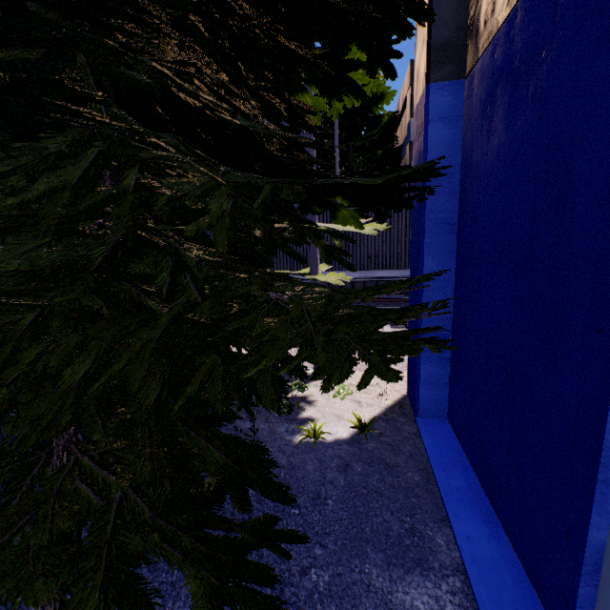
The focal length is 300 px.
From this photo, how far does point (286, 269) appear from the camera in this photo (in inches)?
492

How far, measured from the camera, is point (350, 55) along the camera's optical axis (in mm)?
4152

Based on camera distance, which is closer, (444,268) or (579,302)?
(579,302)

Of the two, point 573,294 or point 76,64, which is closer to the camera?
point 573,294

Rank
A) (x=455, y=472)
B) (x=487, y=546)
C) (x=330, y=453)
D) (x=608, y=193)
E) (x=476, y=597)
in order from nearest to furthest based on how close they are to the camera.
1. (x=608, y=193)
2. (x=476, y=597)
3. (x=487, y=546)
4. (x=455, y=472)
5. (x=330, y=453)

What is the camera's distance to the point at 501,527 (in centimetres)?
316

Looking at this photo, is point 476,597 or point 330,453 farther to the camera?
point 330,453

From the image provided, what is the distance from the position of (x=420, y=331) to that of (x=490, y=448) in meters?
1.49

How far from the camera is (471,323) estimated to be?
3955 mm

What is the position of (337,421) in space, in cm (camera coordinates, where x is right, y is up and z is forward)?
(56, -200, 522)

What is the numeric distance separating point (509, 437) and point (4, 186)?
4975mm

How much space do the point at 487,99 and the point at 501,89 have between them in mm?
359

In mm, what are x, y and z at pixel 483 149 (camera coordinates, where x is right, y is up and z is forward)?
(2062, 1798, 3520)

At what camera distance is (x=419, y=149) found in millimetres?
4605

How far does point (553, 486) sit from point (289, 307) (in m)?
2.43

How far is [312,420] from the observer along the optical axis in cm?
528

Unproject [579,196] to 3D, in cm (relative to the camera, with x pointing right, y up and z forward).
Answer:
(182, 72, 202)

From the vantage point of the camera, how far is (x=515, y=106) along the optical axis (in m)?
2.82

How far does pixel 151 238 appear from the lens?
304 cm

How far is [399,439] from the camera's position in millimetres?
4680

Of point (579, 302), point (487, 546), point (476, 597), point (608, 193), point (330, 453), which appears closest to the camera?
point (608, 193)

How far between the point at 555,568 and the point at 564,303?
2008 mm

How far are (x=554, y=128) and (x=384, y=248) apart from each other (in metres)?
9.51
